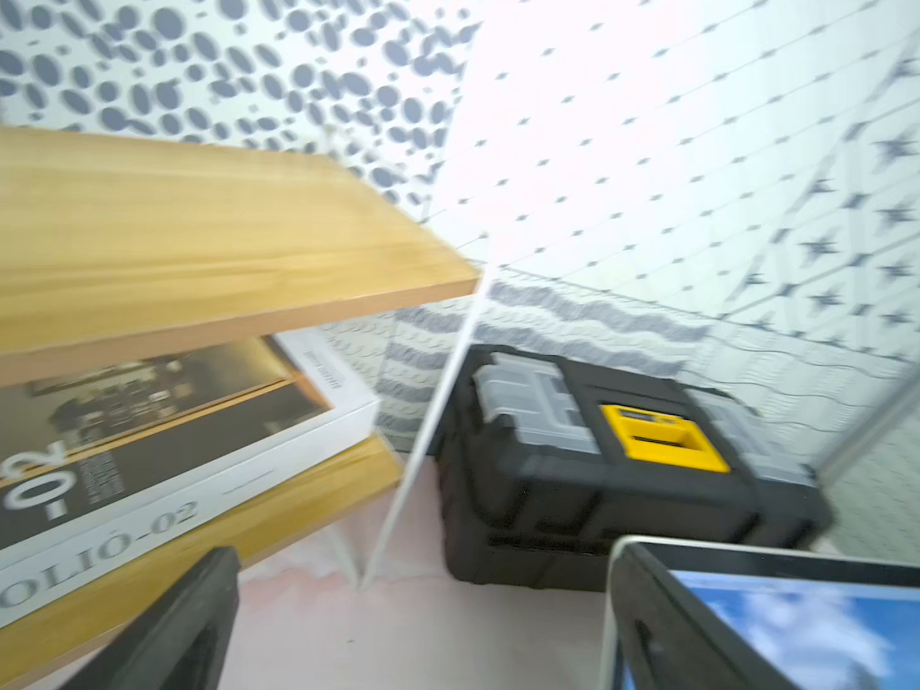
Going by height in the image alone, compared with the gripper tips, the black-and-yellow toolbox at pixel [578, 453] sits higher.
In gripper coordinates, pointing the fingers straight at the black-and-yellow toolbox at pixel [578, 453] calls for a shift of 0.14 metres to the right and 0.18 metres down.
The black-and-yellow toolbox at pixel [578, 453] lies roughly 0.33 metres from the fingertips.
